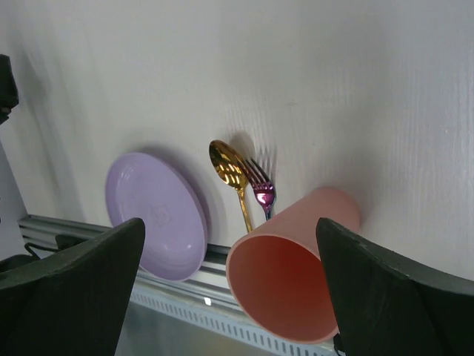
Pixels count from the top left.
Would the gripper have to move left or right to meet the fork? Reply in plain English. Answer: The lateral correction needed for the fork is to the right.
how far in front of the tool tip is the spoon, along the approach
Reply in plain English. Answer: In the gripper's forward direction, the gap from the tips to the spoon measures 138 mm.
teleop check: sideways distance from claw to the spoon? Reply in plain English. Answer: To be in line with the spoon, the fingertips should slide 6 mm left.
Compute the distance along the gripper's forward axis from the finger tips to the cup. Reply in plain English. Answer: Counting only the direction the gripper points, the cup is ahead of the jaw tips by 14 mm.
Question for the scene: gripper goes 50 mm ahead in its facing direction — is the fork still beyond it? Answer: Yes
